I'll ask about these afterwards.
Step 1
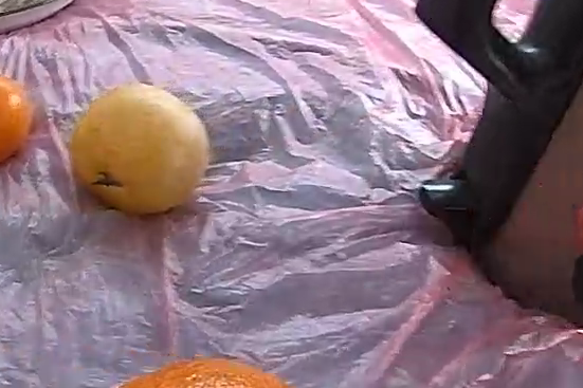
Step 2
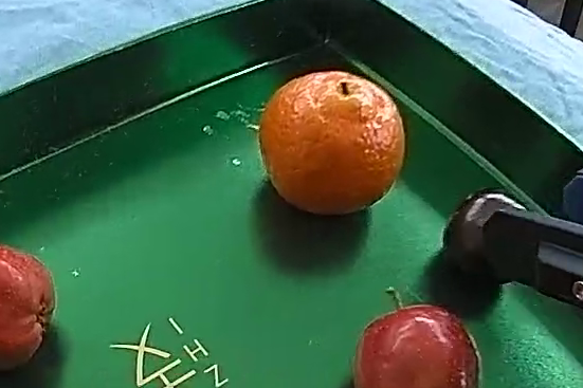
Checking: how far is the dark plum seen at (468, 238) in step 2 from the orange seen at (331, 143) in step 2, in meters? about 0.051 meters
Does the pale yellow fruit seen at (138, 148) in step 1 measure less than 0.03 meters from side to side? no
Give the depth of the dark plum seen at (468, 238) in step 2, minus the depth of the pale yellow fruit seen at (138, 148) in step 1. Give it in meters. -0.046 meters
